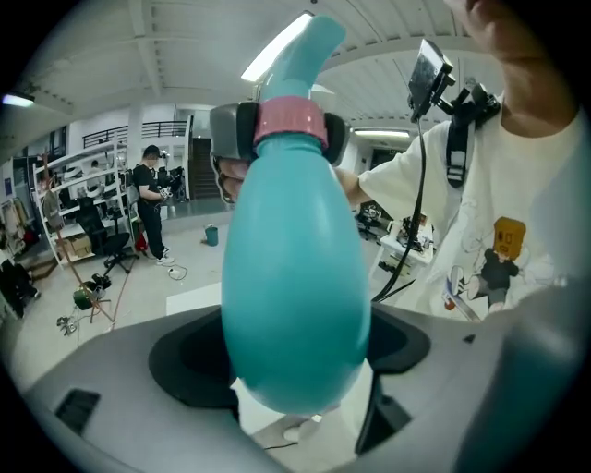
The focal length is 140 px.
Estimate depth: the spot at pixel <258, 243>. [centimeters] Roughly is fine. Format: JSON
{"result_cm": 12}

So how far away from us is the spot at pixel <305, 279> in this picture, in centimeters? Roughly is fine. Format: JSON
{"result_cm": 11}

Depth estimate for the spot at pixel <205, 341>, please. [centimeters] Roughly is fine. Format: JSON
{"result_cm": 12}

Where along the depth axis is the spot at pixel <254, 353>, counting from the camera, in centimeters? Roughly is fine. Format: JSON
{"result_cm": 11}

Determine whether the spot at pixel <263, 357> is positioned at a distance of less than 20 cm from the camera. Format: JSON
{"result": true}

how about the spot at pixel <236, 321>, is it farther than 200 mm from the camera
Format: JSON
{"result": false}

